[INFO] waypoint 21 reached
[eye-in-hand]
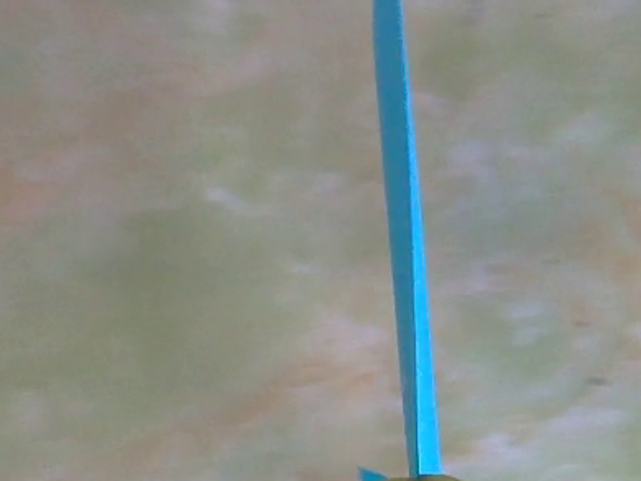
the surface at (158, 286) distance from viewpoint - 0.209 m.
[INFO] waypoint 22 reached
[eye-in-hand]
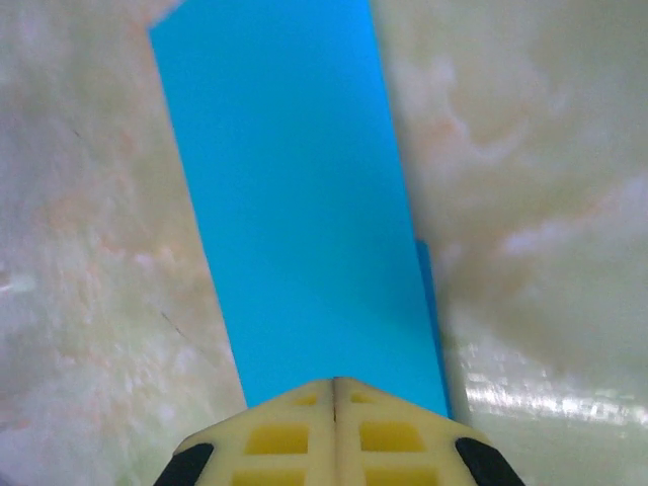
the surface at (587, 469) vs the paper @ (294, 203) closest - The surface at (587, 469).
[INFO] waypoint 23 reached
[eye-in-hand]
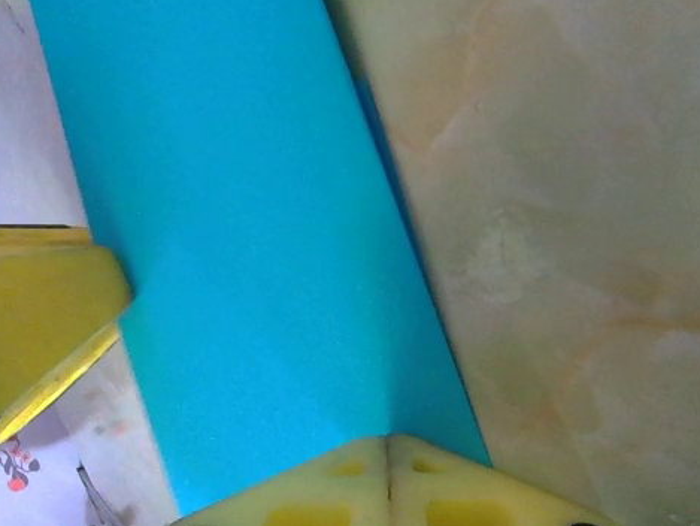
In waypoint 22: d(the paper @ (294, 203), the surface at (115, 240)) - 0.130 m.
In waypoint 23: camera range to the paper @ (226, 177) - 0.097 m.
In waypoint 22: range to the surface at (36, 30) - 0.213 m.
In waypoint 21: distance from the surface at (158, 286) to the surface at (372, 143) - 0.081 m.
